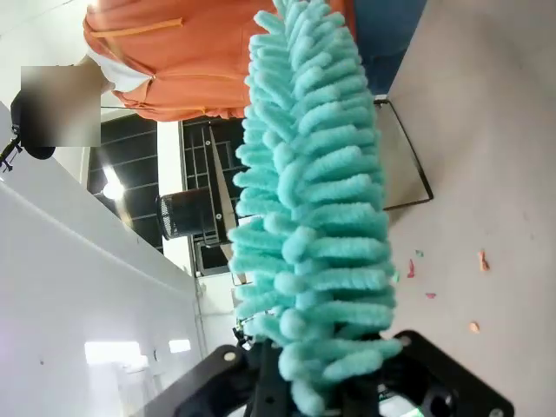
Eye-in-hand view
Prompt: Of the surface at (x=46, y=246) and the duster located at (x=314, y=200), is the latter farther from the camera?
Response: no

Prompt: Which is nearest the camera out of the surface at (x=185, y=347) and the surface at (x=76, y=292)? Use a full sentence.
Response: Comparing the surface at (x=185, y=347) with the surface at (x=76, y=292), the nearer to the camera is the surface at (x=76, y=292).

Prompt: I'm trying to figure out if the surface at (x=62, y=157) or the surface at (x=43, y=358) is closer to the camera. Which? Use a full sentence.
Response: Comparing how far the surface at (x=62, y=157) and the surface at (x=43, y=358) are from the camera, the nearer is the surface at (x=43, y=358).

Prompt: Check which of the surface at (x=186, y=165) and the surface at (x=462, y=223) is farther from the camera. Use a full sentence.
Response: For the surface at (x=186, y=165) versus the surface at (x=462, y=223), the deeper object is the surface at (x=186, y=165).

